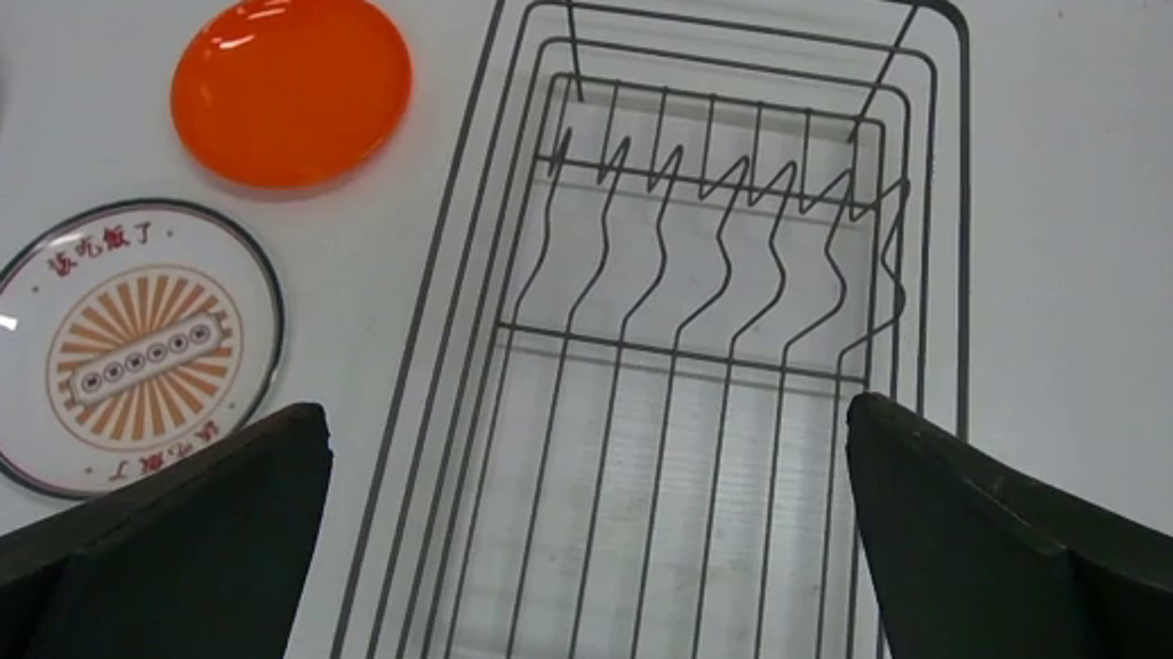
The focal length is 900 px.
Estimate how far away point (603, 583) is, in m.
0.468
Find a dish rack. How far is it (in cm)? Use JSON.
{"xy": [700, 236], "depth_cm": 54.4}
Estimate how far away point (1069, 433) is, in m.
0.503
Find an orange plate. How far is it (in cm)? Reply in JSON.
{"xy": [293, 84], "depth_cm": 57.6}
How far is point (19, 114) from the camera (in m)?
0.568
